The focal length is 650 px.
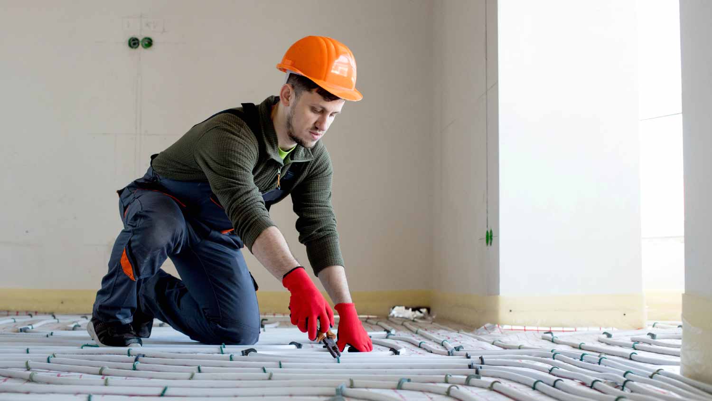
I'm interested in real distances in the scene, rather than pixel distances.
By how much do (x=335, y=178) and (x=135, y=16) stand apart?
1.58 m

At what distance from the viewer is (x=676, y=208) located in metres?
3.69

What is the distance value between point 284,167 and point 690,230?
120 cm

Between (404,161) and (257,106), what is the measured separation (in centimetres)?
206

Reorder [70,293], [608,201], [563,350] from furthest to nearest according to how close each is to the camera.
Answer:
1. [70,293]
2. [608,201]
3. [563,350]

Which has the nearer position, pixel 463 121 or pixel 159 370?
pixel 159 370

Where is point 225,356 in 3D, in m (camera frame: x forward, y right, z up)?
(1.82, -0.37, -0.44)

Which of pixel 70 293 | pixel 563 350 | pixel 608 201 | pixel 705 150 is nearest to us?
pixel 705 150

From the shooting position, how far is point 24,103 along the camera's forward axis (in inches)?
155

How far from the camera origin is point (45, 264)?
386 centimetres

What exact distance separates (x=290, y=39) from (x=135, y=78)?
3.23 ft

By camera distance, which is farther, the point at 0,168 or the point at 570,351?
the point at 0,168

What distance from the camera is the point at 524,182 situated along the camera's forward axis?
3.03 m

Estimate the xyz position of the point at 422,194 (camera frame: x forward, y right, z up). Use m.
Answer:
(4.09, 0.42, 0.04)

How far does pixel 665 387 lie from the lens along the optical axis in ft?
4.91

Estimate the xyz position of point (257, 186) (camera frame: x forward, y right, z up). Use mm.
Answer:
(2105, -319, 47)

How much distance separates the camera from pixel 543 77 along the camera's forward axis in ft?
10.1

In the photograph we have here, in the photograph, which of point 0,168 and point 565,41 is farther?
point 0,168

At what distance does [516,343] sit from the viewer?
242 centimetres

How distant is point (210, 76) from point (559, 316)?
8.10 ft

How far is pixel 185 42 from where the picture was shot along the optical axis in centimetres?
402

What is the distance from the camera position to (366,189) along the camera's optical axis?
4039mm

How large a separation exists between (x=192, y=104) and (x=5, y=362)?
2535mm
